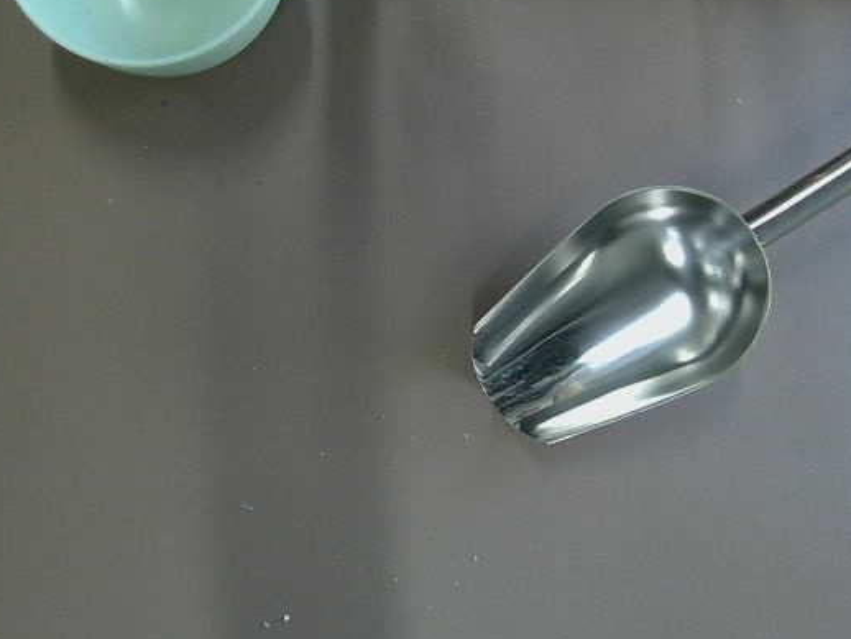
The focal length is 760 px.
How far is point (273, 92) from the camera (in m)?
0.40
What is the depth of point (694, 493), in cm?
39.4
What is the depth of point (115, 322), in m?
0.40
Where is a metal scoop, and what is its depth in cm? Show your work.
Position in the image: (649, 299)
Opposite edges: (654, 187), (763, 320)
Apparent size = √((763 − 654)² + (320 − 187)²) = 172 px
Real size ≈ 8.1 cm
Depth = focal length × real size / apparent size = 760 × 8.1 / 172 = 35.8 cm
